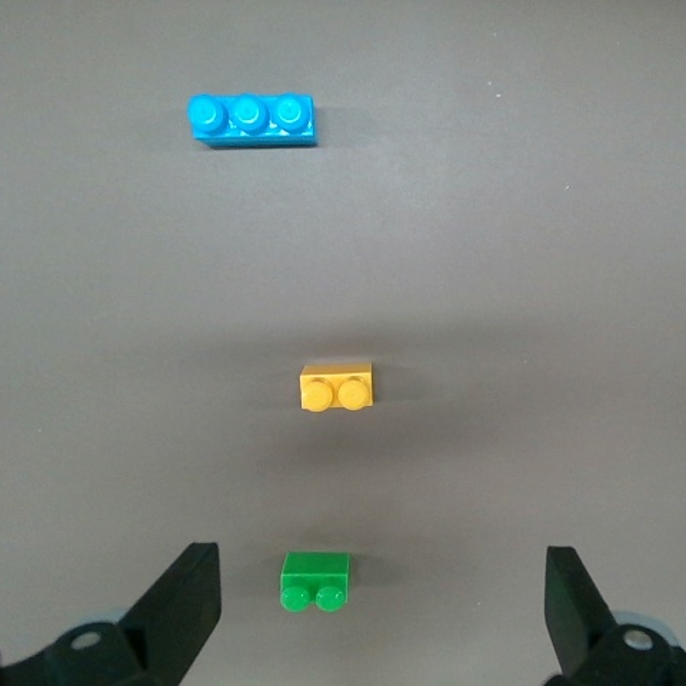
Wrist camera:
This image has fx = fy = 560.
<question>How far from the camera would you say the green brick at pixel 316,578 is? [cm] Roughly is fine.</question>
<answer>52cm</answer>
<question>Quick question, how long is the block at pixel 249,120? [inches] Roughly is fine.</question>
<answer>4in</answer>
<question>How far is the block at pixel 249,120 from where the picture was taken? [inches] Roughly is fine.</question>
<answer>17in</answer>
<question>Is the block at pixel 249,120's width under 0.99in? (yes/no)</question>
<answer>no</answer>
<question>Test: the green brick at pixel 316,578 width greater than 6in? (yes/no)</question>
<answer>no</answer>
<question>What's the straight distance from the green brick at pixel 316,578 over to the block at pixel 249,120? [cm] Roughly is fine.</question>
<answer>41cm</answer>
